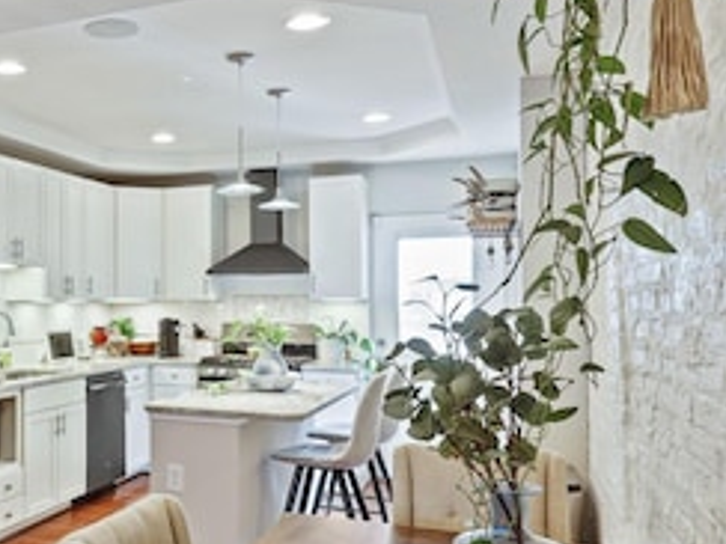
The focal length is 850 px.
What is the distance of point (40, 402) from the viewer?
15.1ft

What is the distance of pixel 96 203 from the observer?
6207 millimetres

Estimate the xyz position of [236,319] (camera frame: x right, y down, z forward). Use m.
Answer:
(-1.08, 0.40, 7.00)

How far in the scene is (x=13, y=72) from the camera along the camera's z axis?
4202 millimetres

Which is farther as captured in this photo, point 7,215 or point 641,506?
point 7,215

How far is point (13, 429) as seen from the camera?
4.35m

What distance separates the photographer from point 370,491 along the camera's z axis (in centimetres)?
577

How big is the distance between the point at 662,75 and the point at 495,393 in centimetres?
44

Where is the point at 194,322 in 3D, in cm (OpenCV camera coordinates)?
(-144, 43, 703)

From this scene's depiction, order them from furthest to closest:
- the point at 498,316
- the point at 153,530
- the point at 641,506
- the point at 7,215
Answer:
1. the point at 7,215
2. the point at 641,506
3. the point at 153,530
4. the point at 498,316

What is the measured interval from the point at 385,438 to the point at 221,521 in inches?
44.8

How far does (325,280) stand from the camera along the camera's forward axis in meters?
6.69

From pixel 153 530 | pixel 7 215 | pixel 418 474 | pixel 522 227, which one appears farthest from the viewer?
pixel 7 215

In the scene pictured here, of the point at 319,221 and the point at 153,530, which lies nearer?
the point at 153,530

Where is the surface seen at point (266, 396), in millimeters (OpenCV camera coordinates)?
(-504, 626, 4228)

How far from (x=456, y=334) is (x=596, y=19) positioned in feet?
1.40

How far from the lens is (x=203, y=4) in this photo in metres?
3.51

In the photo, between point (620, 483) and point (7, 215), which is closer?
point (620, 483)

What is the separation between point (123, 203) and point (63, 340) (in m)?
1.34

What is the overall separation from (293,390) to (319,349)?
223 cm

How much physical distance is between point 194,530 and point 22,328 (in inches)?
101

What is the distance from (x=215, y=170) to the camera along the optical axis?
7.04 metres

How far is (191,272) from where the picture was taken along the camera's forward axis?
6.75m
